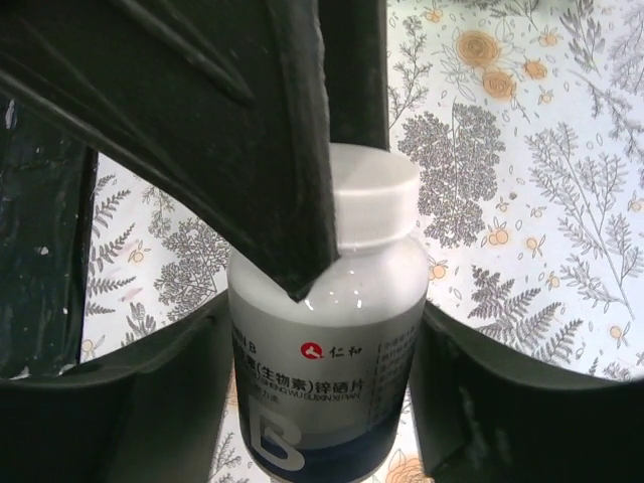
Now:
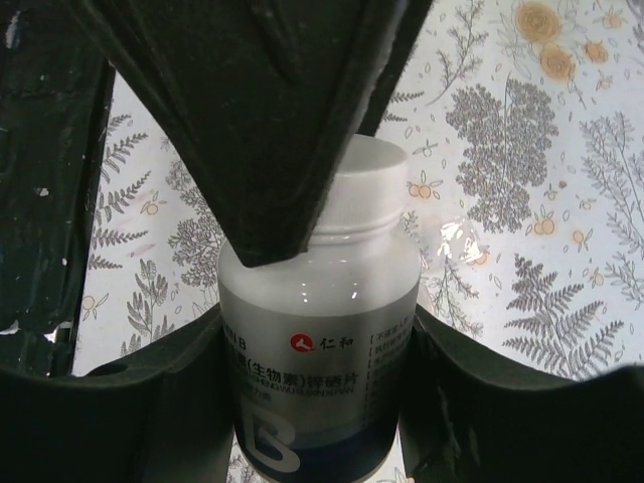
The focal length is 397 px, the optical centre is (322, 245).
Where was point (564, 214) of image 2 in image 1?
[516, 224]
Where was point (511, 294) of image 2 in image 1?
[471, 303]
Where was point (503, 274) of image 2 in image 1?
[462, 285]
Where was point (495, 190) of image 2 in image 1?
[449, 208]
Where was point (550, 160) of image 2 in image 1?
[500, 174]
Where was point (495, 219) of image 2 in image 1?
[451, 235]
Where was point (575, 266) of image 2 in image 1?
[530, 271]
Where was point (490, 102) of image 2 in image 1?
[438, 126]
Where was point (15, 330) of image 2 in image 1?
[25, 375]
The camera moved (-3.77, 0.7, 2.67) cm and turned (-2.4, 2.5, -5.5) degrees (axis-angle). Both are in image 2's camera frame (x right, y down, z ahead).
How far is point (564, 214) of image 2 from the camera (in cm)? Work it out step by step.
In image 1: (516, 224)
Lens distortion: small
With the camera's turn undone = (516, 224) rotated by (2.4, -2.5, 5.5) degrees = (497, 225)
Parallax in x = 497 − 564 = -67 px
Pixels from centre = 497 − 322 = 175 px
Depth = (focal length × move right − pixels from centre × move ahead) / parallax = (397 × (-3.77) − 175 × 2.67) / (-67) = (-1496.69 − 467.25) / (-67) = -1963.94 / (-67) = 29.3 cm
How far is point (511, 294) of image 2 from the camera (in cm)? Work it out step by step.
In image 1: (471, 303)
Lens distortion: small
With the camera's turn undone = (471, 303) rotated by (2.4, -2.5, 5.5) degrees = (445, 298)
Parallax in x = 445 − 511 = -66 px
Pixels from centre = 445 − 322 = 123 px
Depth = (focal length × move right − pixels from centre × move ahead) / parallax = (397 × (-3.77) − 123 × 2.67) / (-66) = (-1496.69 − 328.41) / (-66) = -1825.1 / (-66) = 27.7 cm
